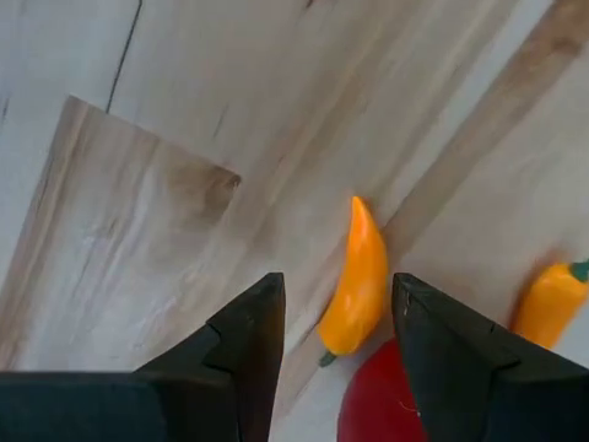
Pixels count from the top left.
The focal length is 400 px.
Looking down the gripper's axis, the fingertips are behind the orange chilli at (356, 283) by 0.4 in.
